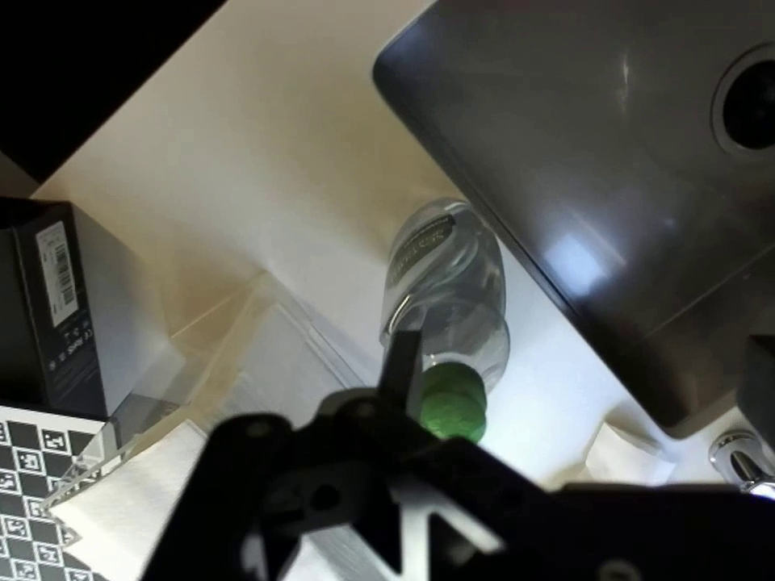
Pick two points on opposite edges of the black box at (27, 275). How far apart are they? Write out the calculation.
Real size ≈ 13.4 cm
Endpoints: (27, 200), (27, 407)
Apparent size = 407 - 200 = 207 px
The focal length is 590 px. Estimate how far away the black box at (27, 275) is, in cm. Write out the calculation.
Distance = focal length · real size / apparent size = 590 · 13.4 / 207 = 38.2 cm
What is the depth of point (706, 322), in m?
0.653
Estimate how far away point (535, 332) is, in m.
0.475
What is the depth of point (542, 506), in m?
0.082
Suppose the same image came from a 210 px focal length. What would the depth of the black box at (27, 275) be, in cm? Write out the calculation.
Distance = focal length · real size / apparent size = 210 · 13.4 / 207 = 13.6 cm
